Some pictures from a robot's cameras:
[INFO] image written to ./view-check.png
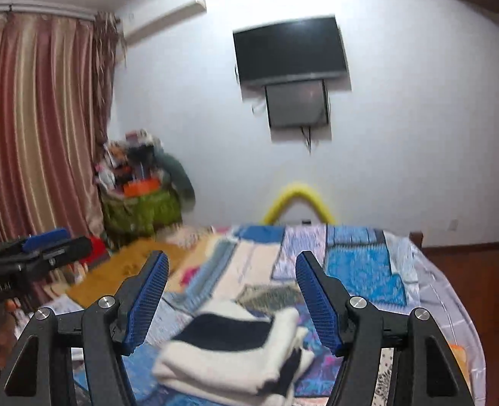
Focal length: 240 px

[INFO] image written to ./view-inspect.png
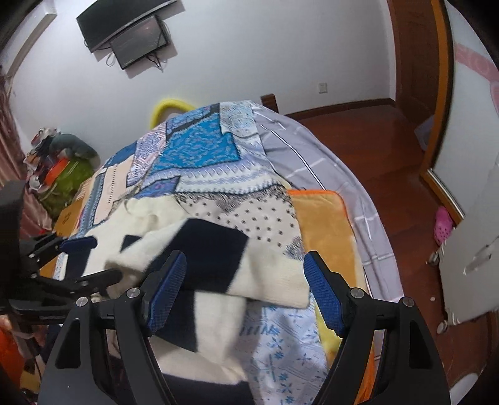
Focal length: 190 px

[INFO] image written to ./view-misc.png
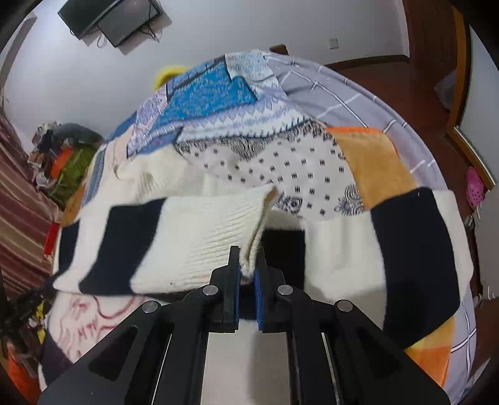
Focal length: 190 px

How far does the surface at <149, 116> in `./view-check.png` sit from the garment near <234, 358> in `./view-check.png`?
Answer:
2.08 m
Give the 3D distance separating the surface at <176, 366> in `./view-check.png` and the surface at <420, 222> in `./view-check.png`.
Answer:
1.79 m
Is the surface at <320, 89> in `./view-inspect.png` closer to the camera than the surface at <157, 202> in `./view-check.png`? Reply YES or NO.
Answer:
YES
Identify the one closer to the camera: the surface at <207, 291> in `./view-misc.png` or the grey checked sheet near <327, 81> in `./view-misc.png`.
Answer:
the surface at <207, 291> in `./view-misc.png`
